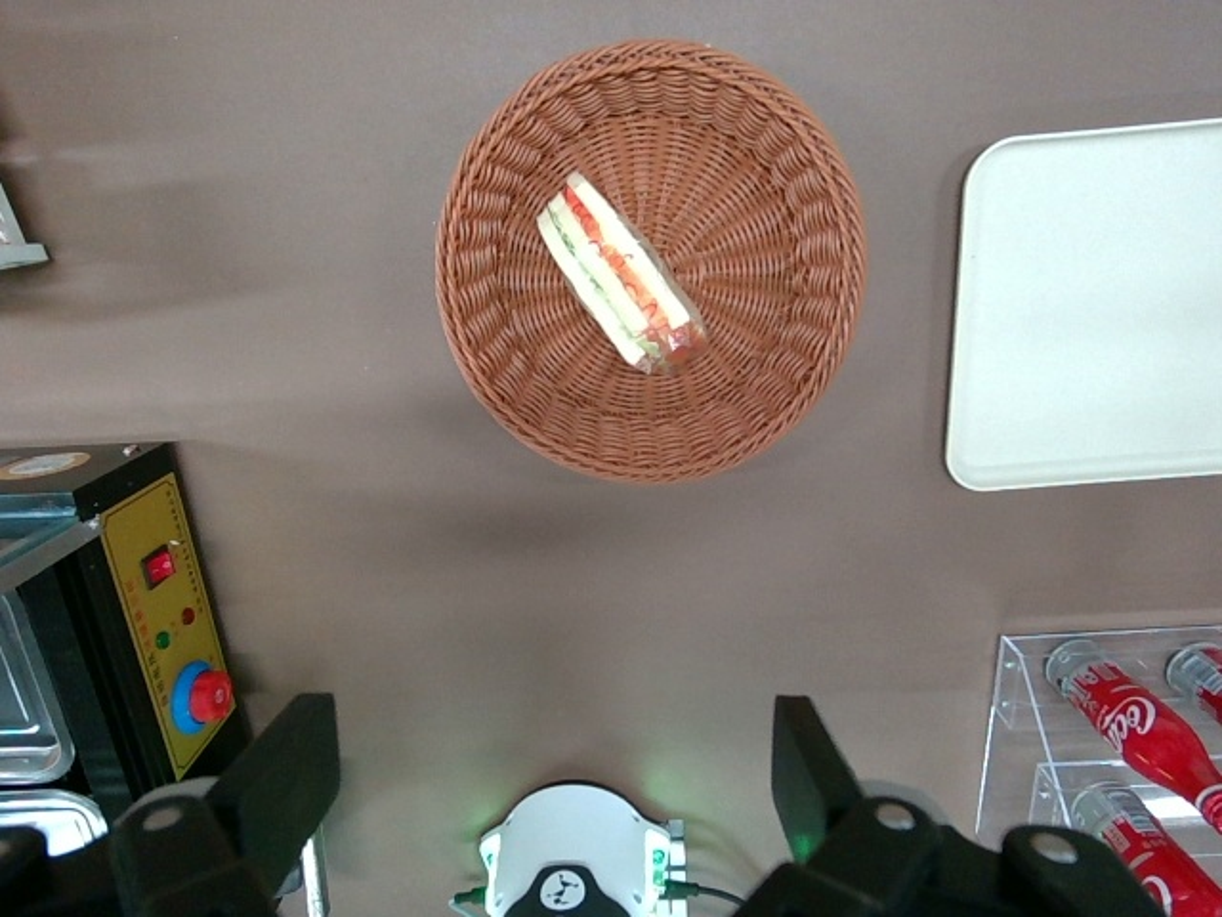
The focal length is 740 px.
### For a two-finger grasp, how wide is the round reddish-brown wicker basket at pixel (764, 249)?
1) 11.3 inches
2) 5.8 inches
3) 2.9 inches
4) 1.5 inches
1

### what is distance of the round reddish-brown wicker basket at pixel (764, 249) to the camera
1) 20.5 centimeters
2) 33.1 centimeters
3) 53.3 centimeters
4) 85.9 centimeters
3

